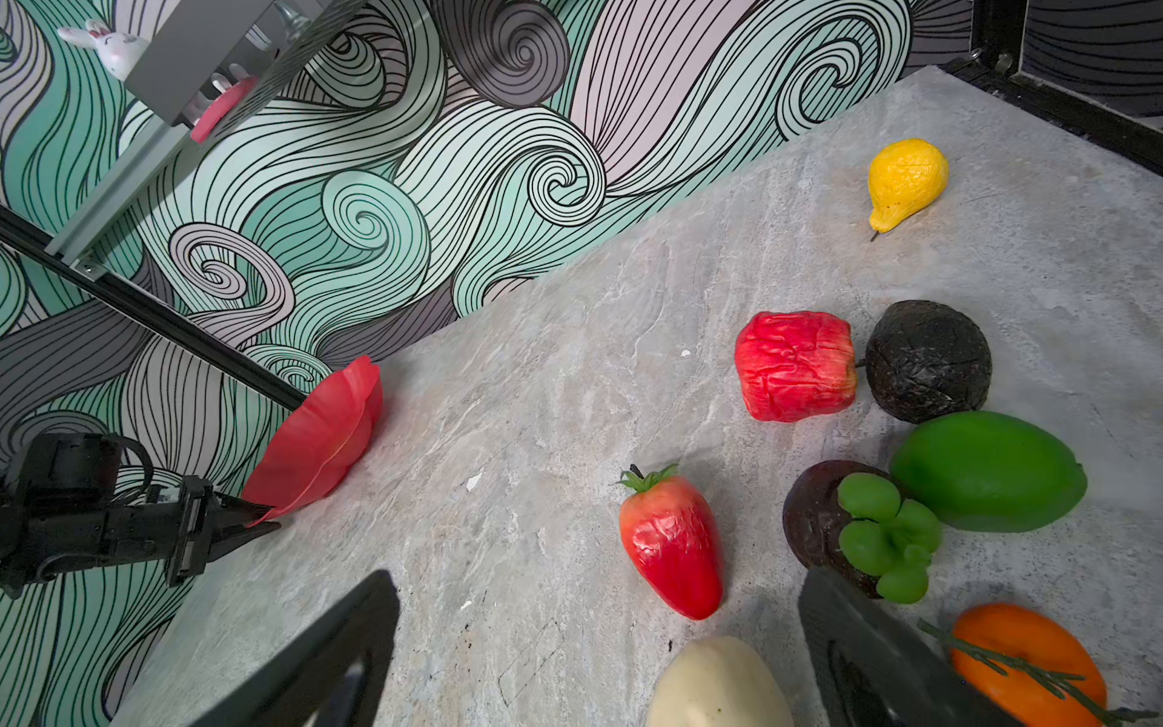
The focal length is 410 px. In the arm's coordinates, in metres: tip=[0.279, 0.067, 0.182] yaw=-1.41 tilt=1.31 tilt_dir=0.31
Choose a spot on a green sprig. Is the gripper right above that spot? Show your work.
Green sprig: at (1025, 661)
Where the gripper would land: (740, 688)
Gap right in the image ≈ 0.101 m
Gap up in the image ≈ 0.000 m
Image right, in the arm's axes = (cos(yaw), sin(yaw)) = (cos(-1.41), sin(-1.41)) = (0.160, -0.987)
Image up, in the arm's axes = (-sin(yaw), cos(yaw)) = (0.987, 0.160)
Move = gap right · image right + gap up · image up = 0.101 · (0.160, -0.987) + 0.000 · (0.987, 0.160) = (0.016, -0.100) m
Target = tip + move = (0.279, 0.067) + (0.016, -0.100) = (0.295, -0.033) m
Distance to move = √(0.016² + (-0.100)²) = 0.101 m
Lined up (within 0.02 m)? 0.101 ≥ 0.02, so no
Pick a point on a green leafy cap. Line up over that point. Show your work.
Green leafy cap: at (868, 496)
Where the gripper would land: (740, 688)
Gap right in the image ≈ 0.076 m
Gap up in the image ≈ 0.057 m
Image right, in the arm's axes = (cos(yaw), sin(yaw)) = (cos(-1.41), sin(-1.41)) = (0.160, -0.987)
Image up, in the arm's axes = (-sin(yaw), cos(yaw)) = (0.987, 0.160)
Move = gap right · image right + gap up · image up = 0.076 · (0.160, -0.987) + 0.057 · (0.987, 0.160) = (0.068, -0.066) m
Target = tip + move = (0.279, 0.067) + (0.068, -0.066) = (0.347, 0.001) m
Distance to move = √(0.068² + (-0.066)²) = 0.095 m
Lined up before moving (within 0.02 m)? 0.095 ≥ 0.02, so no
